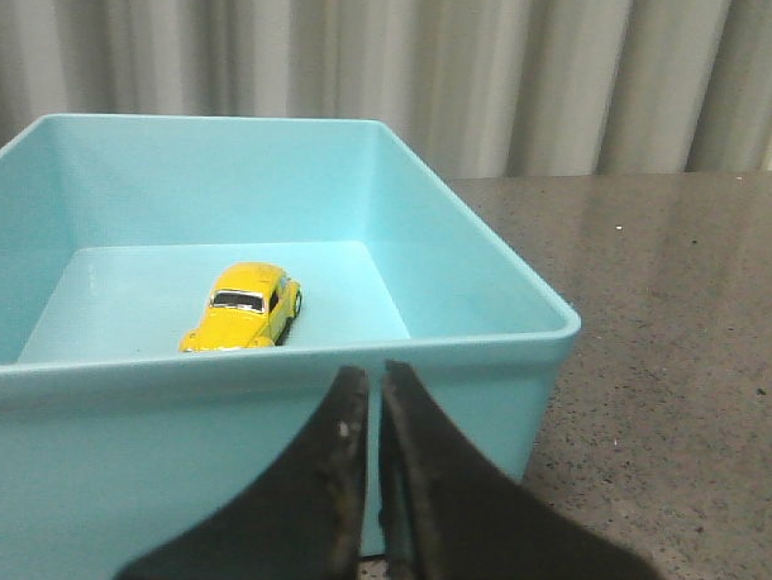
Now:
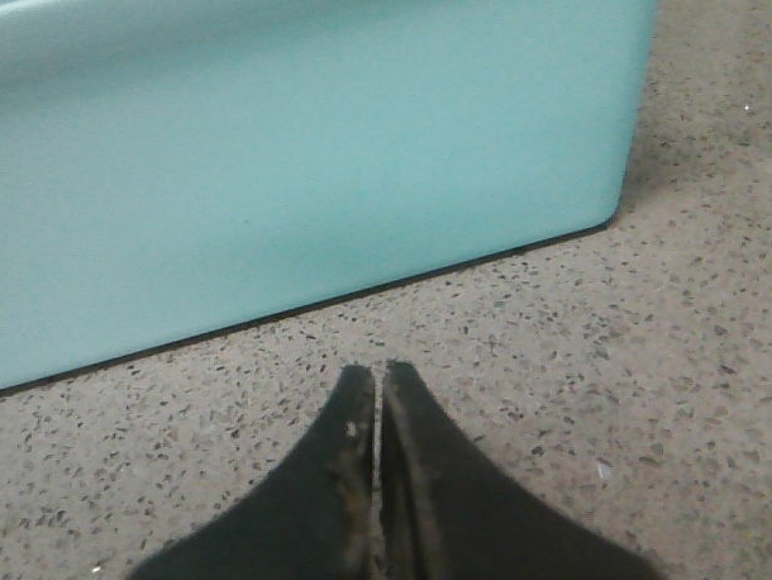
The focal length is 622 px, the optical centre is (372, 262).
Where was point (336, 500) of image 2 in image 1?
on the gripper
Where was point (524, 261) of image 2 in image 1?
hidden
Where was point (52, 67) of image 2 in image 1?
[117, 400]
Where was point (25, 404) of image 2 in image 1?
out of view
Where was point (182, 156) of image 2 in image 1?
[187, 462]
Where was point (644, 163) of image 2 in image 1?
[532, 481]
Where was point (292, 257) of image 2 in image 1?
hidden
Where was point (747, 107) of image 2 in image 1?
[615, 442]
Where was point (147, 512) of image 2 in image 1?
out of view
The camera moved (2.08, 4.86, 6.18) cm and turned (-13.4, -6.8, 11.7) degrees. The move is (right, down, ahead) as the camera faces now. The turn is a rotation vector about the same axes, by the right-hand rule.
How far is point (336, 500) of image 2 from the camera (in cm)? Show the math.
Match in image 1: it moves with the camera, so can't triangulate
Depth ≈ 6.8 cm
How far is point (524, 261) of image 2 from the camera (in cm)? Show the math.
Match in image 1: hidden, so can't triangulate
Depth ≈ 19.8 cm
